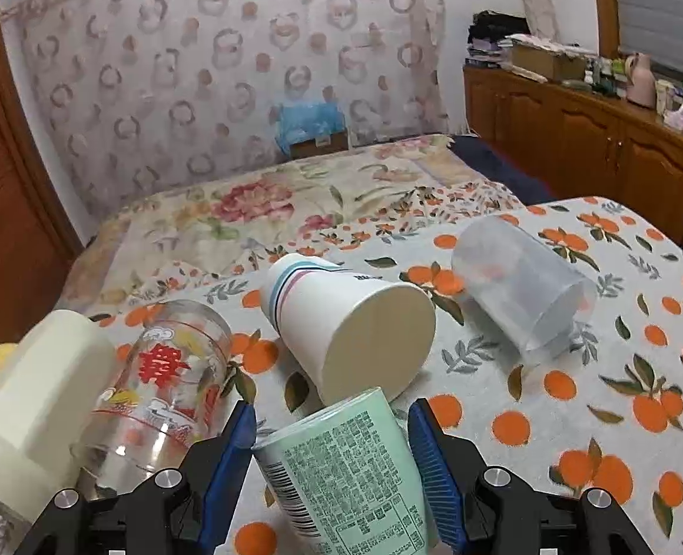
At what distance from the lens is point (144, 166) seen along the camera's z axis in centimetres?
178.1

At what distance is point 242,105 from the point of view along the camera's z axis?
176.5 cm

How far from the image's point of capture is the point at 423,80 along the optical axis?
1.848 m

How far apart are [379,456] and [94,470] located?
0.191m

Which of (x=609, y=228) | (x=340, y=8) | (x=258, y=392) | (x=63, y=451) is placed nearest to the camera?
(x=63, y=451)

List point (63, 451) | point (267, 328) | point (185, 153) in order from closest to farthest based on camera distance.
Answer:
point (63, 451) < point (267, 328) < point (185, 153)

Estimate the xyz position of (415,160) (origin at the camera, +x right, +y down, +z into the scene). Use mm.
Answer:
(258, -415, 1211)

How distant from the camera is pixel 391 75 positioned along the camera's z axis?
1.813m

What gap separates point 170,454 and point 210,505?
7.5cm

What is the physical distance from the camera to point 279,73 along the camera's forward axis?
1718 millimetres

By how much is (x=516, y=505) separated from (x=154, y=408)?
13.9 cm

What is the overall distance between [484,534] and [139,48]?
2154 mm

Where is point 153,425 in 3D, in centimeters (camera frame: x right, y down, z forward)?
(-7.8, 6.0, 12.7)

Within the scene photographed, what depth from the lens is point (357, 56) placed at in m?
1.734

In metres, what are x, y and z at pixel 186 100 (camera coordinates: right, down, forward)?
(-0.817, -0.973, 1.659)

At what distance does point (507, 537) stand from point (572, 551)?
0.87 inches

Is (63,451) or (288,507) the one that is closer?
(288,507)

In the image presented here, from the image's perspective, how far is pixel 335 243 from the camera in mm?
828

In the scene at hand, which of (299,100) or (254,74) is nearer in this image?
(254,74)

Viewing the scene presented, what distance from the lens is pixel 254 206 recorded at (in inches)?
42.08

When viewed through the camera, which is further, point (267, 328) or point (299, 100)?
point (299, 100)

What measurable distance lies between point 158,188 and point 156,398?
6.812 ft

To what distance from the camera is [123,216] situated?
1.143m
